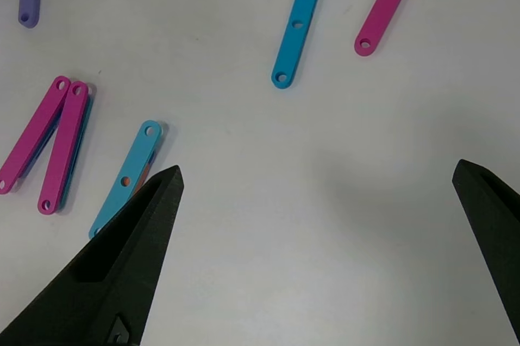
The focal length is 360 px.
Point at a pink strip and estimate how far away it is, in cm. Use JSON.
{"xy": [77, 96], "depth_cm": 33.1}
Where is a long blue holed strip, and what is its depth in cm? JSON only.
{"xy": [130, 179], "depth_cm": 31.3}
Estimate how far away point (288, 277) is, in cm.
28.4
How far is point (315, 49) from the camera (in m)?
0.309
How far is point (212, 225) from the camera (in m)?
0.303
